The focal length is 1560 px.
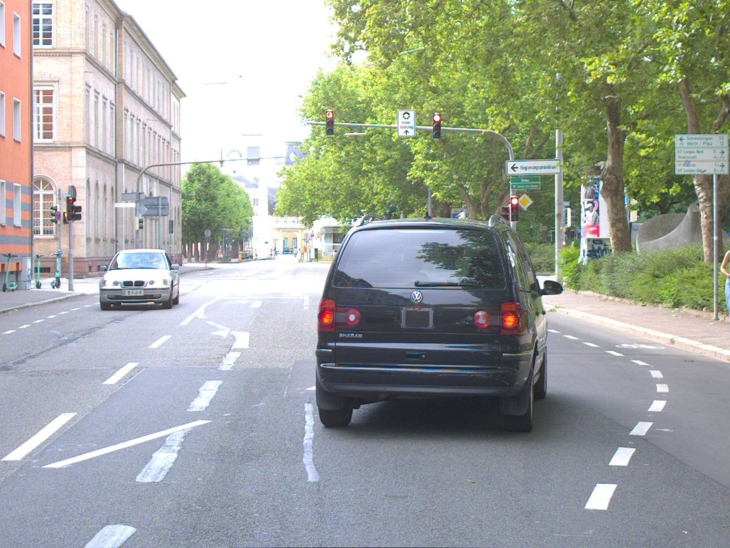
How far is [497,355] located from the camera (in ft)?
38.9

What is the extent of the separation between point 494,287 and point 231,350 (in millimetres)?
10563

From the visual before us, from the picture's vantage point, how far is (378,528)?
8455 millimetres

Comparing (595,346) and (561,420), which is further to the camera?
(595,346)

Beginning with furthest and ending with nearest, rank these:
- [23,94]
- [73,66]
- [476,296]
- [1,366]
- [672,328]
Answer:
[73,66] > [23,94] > [672,328] > [1,366] > [476,296]

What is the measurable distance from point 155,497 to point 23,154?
1615 inches

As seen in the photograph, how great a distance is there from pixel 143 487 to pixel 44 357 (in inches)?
471

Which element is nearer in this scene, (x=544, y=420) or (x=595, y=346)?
(x=544, y=420)

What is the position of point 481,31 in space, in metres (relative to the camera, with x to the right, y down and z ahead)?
(3.67, -7.60, 49.46)

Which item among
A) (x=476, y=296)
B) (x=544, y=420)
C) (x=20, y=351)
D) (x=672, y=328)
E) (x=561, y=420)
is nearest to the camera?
(x=476, y=296)

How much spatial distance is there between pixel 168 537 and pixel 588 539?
2.22 meters

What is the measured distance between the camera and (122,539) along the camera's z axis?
26.5 feet

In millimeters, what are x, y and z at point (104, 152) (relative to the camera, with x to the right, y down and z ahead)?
(-12057, -5594, 72221)

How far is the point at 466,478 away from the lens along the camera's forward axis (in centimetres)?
1033

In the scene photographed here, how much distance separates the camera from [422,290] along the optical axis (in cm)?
1186

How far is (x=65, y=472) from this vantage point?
1052 cm

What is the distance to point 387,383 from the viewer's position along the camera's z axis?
11891 millimetres

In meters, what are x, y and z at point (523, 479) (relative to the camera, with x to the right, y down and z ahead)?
(1.03, 1.33, 10.23)

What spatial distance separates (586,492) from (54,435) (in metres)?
4.72

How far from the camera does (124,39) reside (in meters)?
78.7

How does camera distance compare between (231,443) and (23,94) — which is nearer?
(231,443)

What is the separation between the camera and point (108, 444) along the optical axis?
39.2 ft

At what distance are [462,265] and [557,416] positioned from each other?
2.92 m
